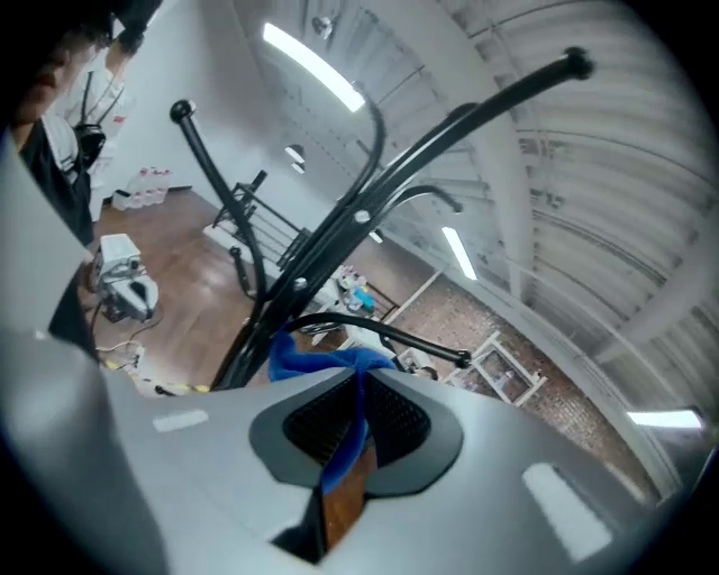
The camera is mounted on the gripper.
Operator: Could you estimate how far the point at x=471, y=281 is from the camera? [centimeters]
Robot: I'd estimate 338.8 centimeters.
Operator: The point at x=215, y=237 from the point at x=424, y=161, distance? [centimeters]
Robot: They're about 332.6 centimeters apart.
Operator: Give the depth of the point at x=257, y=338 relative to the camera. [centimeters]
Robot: Its depth is about 20.8 centimeters.
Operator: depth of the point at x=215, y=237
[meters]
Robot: 2.233 meters, roughly.
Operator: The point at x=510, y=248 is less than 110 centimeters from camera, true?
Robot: no
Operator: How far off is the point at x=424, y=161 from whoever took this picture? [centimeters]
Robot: Maybe 16.4 centimeters.
